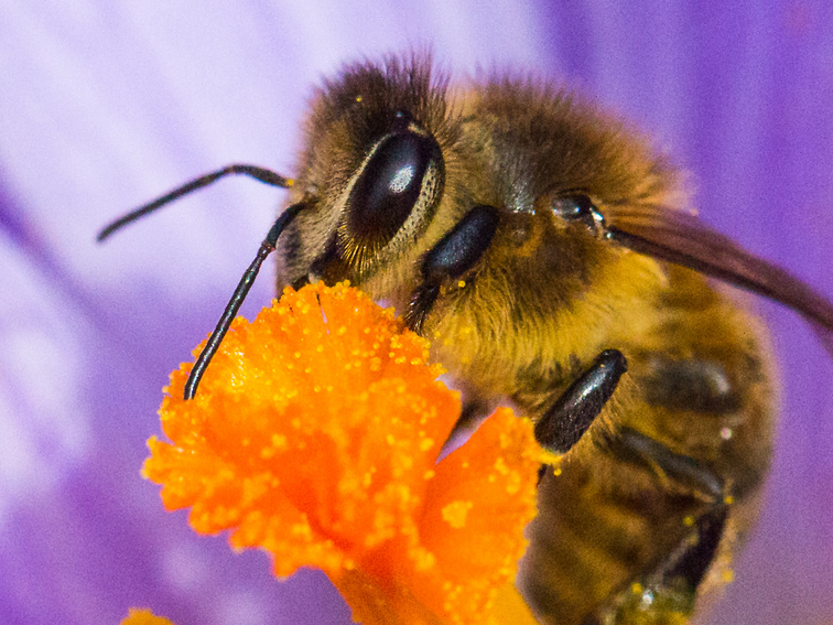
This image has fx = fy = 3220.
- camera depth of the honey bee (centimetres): 5.4
